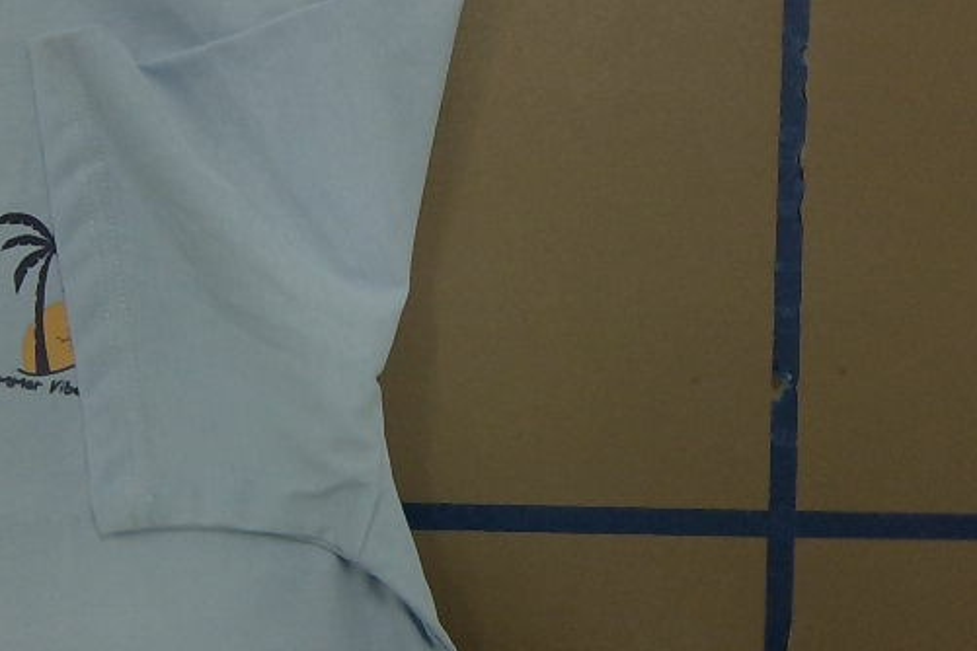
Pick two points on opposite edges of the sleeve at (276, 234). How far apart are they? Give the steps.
Actual span ≈ 13.1 cm
Edge pixels: (50, 215), (410, 246)
Apparent span = √((410 - 50)² + (246 - 215)²) = 361 px
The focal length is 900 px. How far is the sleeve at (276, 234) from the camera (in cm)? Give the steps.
Distance = focal length × actual span / apparent span = 900 × 13.1 / 361 = 32.7 cm
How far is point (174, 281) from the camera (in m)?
0.329
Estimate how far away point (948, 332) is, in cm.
33.3
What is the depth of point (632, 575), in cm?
33.0
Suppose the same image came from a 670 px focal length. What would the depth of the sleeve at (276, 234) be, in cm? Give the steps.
Distance = focal length × actual span / apparent span = 670 × 13.1 / 361 = 24.3 cm
